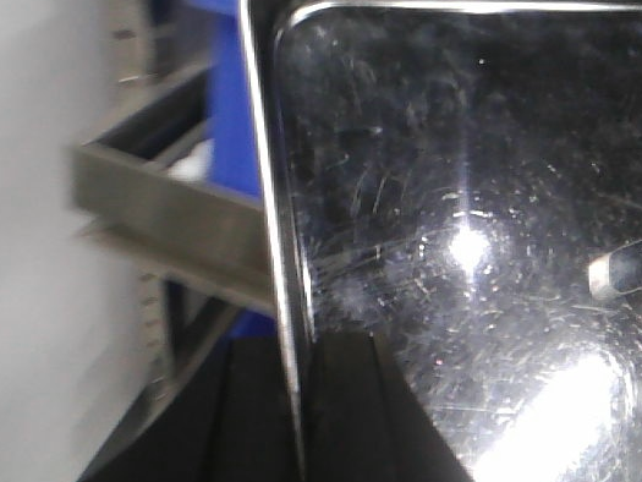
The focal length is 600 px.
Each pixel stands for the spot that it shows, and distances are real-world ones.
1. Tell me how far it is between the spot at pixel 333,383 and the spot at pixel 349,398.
approximately 0.4 cm
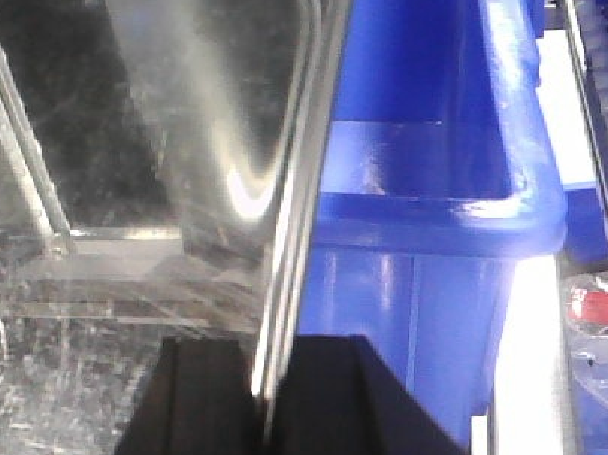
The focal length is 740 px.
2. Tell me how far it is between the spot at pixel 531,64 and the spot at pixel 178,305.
approximately 23.7 cm
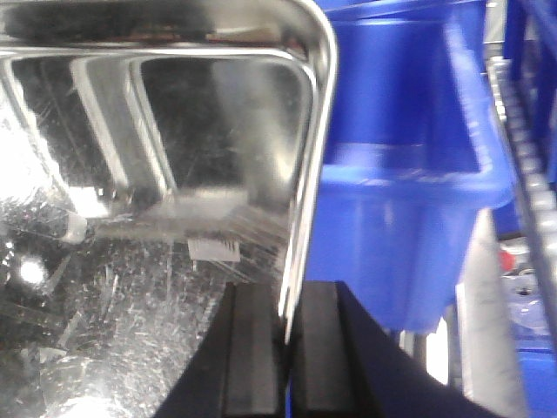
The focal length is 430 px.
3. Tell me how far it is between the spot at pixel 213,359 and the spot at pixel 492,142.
approximately 23.1 cm
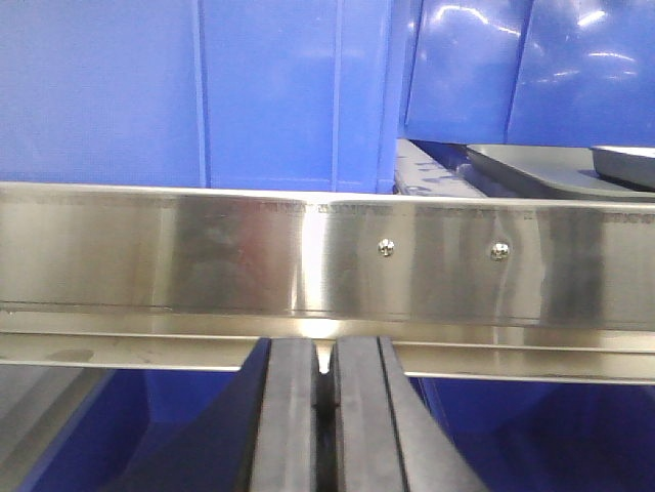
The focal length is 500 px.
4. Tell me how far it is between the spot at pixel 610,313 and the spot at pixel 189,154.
approximately 23.8 cm
